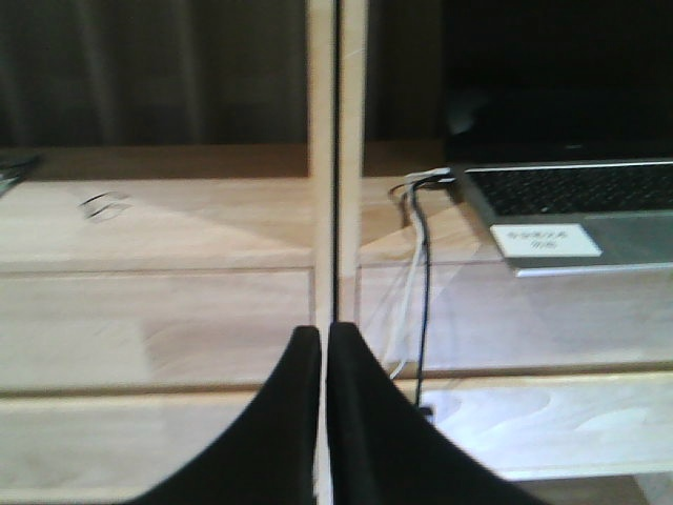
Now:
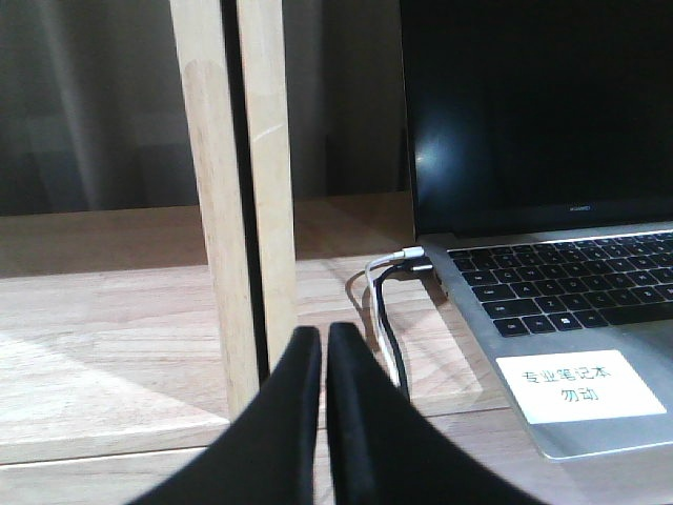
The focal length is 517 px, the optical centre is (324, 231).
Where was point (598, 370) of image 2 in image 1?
[561, 233]
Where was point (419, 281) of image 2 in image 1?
[443, 190]
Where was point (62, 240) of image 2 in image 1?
[182, 161]
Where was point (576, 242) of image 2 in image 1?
[565, 168]
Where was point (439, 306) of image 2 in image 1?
[455, 204]
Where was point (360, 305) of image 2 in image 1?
[399, 202]
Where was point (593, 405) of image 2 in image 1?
[552, 249]
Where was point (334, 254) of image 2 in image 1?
[383, 174]
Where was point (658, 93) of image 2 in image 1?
[641, 57]
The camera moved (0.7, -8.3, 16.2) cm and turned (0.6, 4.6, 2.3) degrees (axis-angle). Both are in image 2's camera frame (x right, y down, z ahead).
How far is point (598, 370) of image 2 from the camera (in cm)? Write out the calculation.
In image 1: (561, 233)
Lens distortion: small
With the camera's turn undone = (561, 233) rotated by (-0.6, -4.6, -2.3) degrees = (512, 230)
Disparity in y = 230 − 370 = -140 px
Pixels from centre = 230 − 231 = -1 px
Depth = (focal length × move down − pixels from centre × move ahead) ÷ disparity = (517 × (-8.3) − (-1) × 16.2) ÷ (-140) = (-4291.1 − (-16.2)) ÷ (-140) = -4274.9 ÷ (-140) = 30.5 cm
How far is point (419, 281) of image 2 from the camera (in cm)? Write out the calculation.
In image 1: (443, 190)
Lens distortion: small
With the camera's turn undone = (443, 190) rotated by (-0.6, -4.6, -2.3) degrees = (398, 192)
Disparity in y = 192 − 281 = -89 px
Pixels from centre = 192 − 231 = -39 px
Depth = (focal length × move down − pixels from centre × move ahead) ÷ disparity = (517 × (-8.3) − (-39) × 16.2) ÷ (-89) = (-4291.1 − (-631.8)) ÷ (-89) = -3659.3 ÷ (-89) = 41.1 cm
